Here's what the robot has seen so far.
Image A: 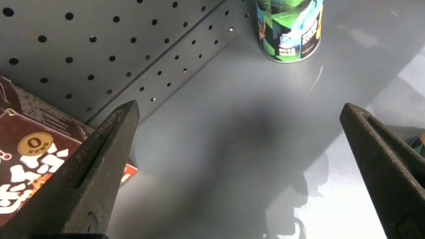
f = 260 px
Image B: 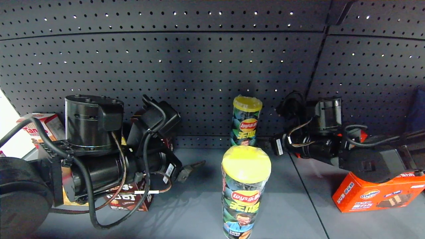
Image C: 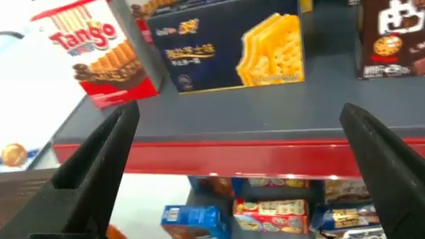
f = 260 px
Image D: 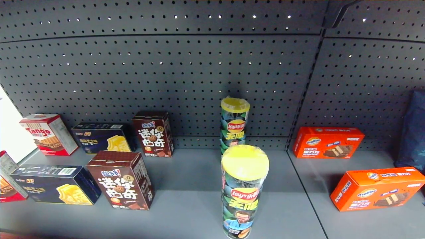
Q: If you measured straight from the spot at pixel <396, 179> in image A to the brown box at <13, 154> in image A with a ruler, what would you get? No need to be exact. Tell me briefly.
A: My estimate is 21 centimeters.
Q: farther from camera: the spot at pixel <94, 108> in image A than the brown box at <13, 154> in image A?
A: Yes
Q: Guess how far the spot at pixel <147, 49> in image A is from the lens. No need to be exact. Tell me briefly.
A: Estimated at 25 centimeters.
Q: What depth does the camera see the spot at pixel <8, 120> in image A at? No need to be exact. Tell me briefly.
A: Somewhere near 16 centimeters.
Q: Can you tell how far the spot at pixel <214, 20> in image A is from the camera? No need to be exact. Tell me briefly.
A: Maybe 28 centimeters.
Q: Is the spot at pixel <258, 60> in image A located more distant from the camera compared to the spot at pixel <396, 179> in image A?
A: Yes
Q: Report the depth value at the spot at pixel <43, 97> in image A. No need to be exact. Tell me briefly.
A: Depth: 21 centimeters.
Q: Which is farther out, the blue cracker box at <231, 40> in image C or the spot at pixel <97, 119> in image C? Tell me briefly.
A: That would be the spot at pixel <97, 119> in image C.
